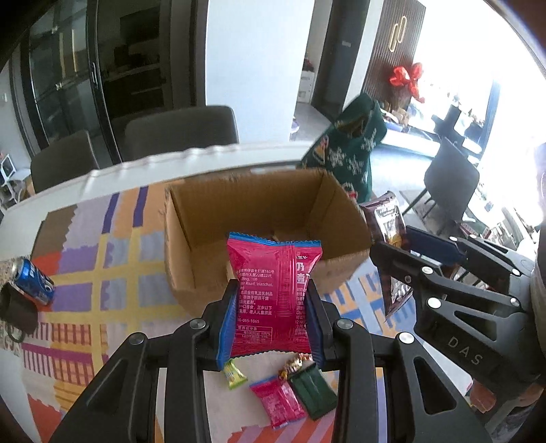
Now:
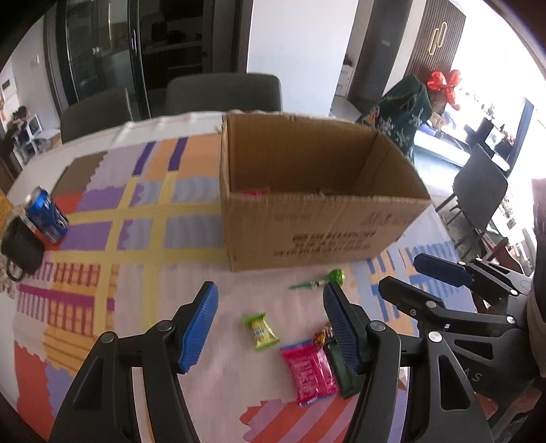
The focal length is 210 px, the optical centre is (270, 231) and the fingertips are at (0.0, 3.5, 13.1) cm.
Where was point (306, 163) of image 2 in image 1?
[255, 214]
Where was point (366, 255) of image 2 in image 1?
[322, 294]
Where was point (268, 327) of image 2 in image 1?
[237, 369]
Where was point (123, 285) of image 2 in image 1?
[112, 342]
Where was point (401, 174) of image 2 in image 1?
[347, 221]
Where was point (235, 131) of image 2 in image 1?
[181, 202]
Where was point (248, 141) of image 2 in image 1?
[195, 208]
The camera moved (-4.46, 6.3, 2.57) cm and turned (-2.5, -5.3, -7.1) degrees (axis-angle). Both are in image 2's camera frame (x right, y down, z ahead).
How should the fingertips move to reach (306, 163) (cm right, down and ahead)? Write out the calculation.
Same point in image 1: (255, 214)
Lens distortion: too large to triangulate
Depth ~ 31.2 cm
Right of the camera ~ 5.7 cm
Down from the camera ~ -10.7 cm
Offset = (right, down, depth) - fingertips = (5.7, -10.7, 31.2) - (0.0, 3.5, 13.1) = (5.7, -14.2, 18.1) cm
Is that point where the fingertips would close? no
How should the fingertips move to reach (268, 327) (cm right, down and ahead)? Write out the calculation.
Same point in image 1: (237, 369)
Lens distortion: too large to triangulate
Depth ~ 23.3 cm
Right of the camera ~ -0.2 cm
Down from the camera ~ 11.5 cm
Offset = (right, down, depth) - fingertips = (-0.2, 11.5, 23.3) - (0.0, 3.5, 13.1) = (-0.2, 8.0, 10.2) cm
Is that point where the fingertips would close? no
